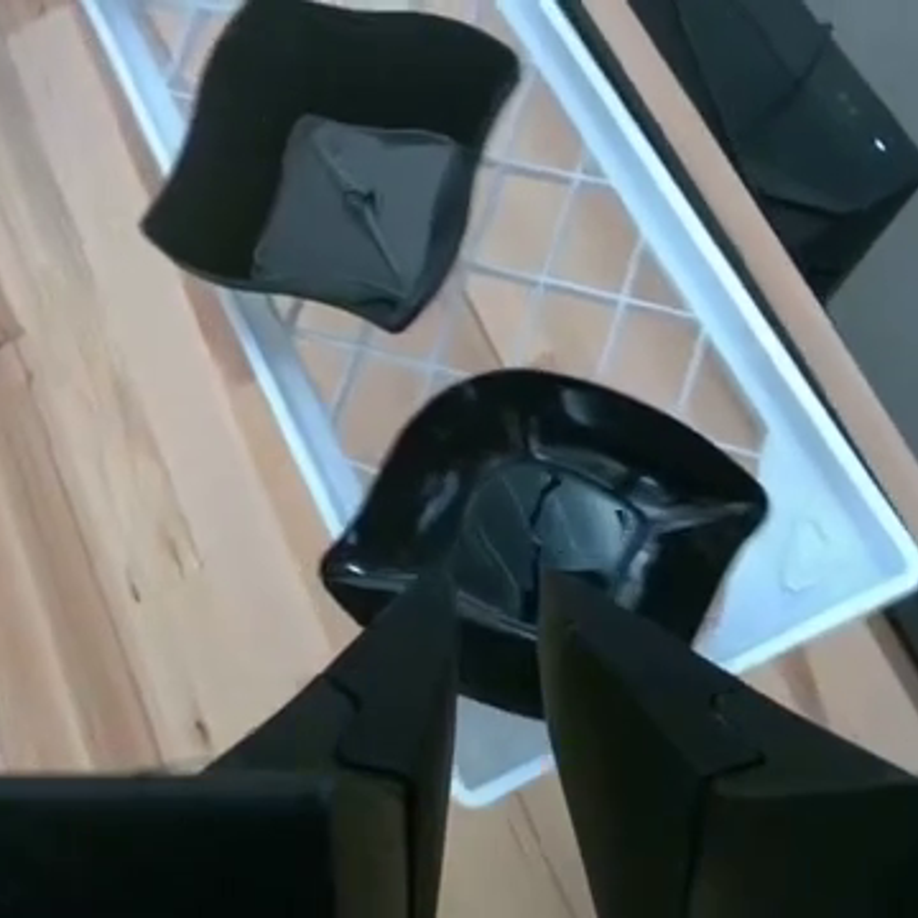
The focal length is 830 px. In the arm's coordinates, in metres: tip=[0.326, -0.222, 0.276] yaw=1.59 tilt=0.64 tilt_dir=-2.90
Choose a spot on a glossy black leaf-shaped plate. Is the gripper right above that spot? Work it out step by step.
Glossy black leaf-shaped plate: at (623, 511)
Spot straight below the gripper: (545, 663)
Error right in the picture: about 0.026 m
Error up in the picture: about 0.034 m
Picture right, in the arm's axes = (cos(yaw), sin(yaw)) = (cos(1.59), sin(1.59)) = (-0.019, 1.000)
Picture up, in the arm's axes = (-sin(yaw), cos(yaw)) = (-1.000, -0.019)
Move = error right * picture right + error up * picture up = 0.026 * (-0.019, 1.000) + 0.034 * (-1.000, -0.019) = (-0.034, 0.025) m
Target = tip + move = (0.326, -0.222) + (-0.034, 0.025) = (0.292, -0.197) m
Distance to move = sqrt((-0.034)^2 + 0.025^2) = 0.042 m
Lined up (within 0.02 m)? 0.042 >= 0.02, so no
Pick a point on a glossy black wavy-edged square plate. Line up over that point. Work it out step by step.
Glossy black wavy-edged square plate: at (330, 174)
Spot straight below the gripper: (545, 663)
Error right in the picture: about -0.058 m
Error up in the picture: about 0.146 m
Picture right, in the arm's axes = (cos(yaw), sin(yaw)) = (cos(1.59), sin(1.59)) = (-0.019, 1.000)
Picture up, in the arm's axes = (-sin(yaw), cos(yaw)) = (-1.000, -0.019)
Move = error right * picture right + error up * picture up = -0.058 * (-0.019, 1.000) + 0.146 * (-1.000, -0.019) = (-0.145, -0.061) m
Target = tip + move = (0.326, -0.222) + (-0.145, -0.061) = (0.181, -0.283) m
Distance to move = sqrt((-0.145)^2 + (-0.061)^2) = 0.157 m
Already lined up (within 0.02 m)? 0.157 >= 0.02, so no
